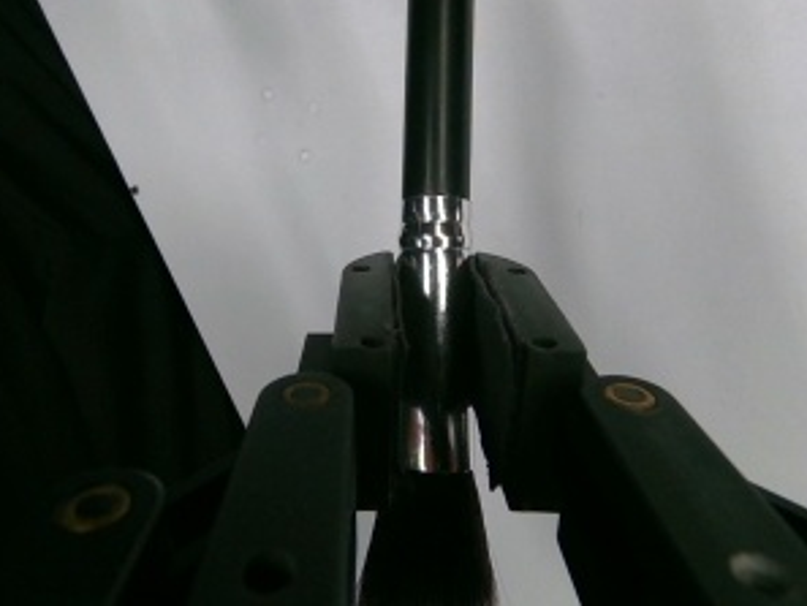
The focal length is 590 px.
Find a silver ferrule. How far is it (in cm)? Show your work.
Pixel: (433, 237)
Opposite edges: (433, 197), (433, 471)
Apparent size = 471 - 197 = 274 px
Actual size: about 4.1 cm
Depth = focal length * actual size / apparent size = 590 * 4.1 / 274 = 8.8 cm
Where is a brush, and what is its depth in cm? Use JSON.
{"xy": [427, 558], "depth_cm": 8.0}
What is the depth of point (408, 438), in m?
0.090
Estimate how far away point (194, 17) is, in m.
0.186
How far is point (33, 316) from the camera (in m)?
0.259
